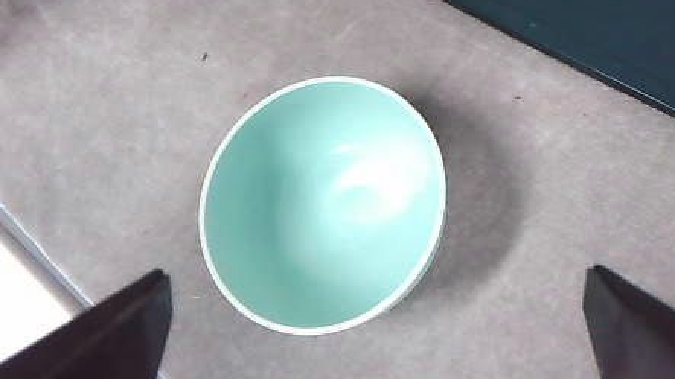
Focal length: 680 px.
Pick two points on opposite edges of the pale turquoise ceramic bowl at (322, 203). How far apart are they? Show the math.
Actual size: about 11.9 cm
Opposite edges: (322, 76), (322, 334)
Size in pixels = 334 - 76 = 258 px
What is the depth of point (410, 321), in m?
0.335
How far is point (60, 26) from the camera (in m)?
0.480
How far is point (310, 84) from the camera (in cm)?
33.1
